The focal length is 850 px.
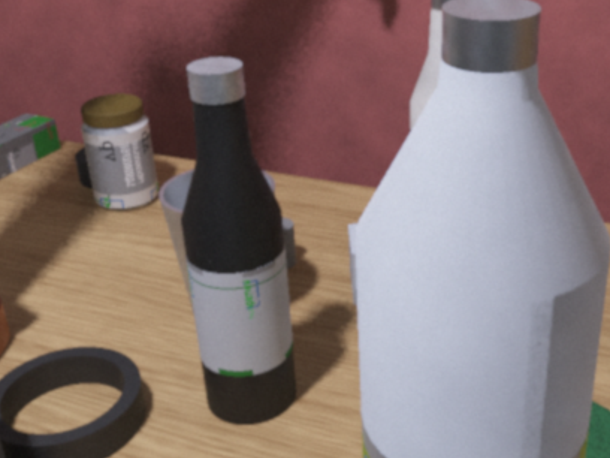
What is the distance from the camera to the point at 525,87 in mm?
252

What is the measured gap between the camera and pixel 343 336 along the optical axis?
63.5 cm

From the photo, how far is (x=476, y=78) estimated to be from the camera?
0.250 meters

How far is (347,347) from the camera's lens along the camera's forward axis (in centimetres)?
62.2

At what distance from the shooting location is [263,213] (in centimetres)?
49.8

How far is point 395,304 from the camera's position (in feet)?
0.887
